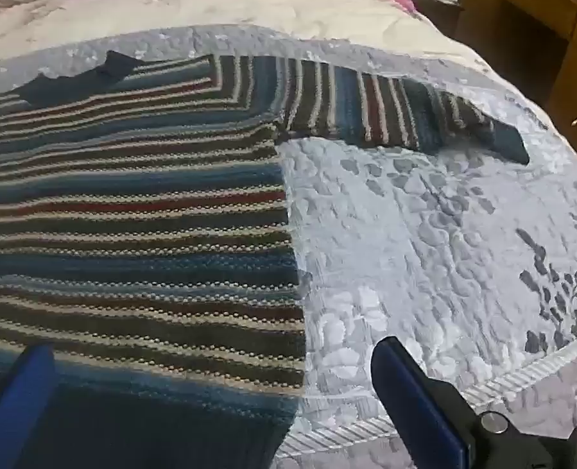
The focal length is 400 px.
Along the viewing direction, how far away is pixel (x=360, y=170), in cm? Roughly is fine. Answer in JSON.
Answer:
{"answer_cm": 40}
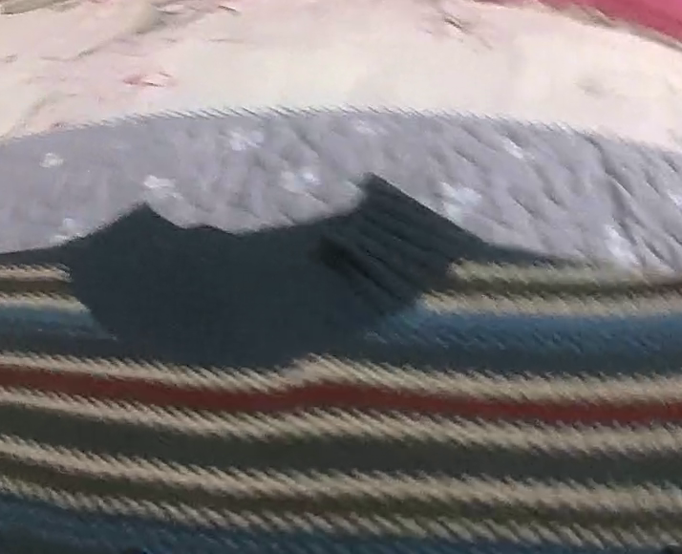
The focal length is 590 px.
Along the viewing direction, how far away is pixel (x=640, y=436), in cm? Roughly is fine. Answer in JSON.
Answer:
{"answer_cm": 19}
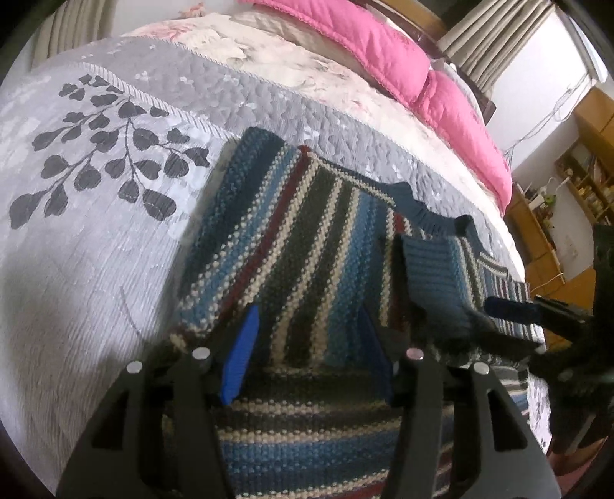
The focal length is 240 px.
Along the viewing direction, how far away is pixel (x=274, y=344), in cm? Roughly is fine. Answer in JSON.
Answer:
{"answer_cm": 12}
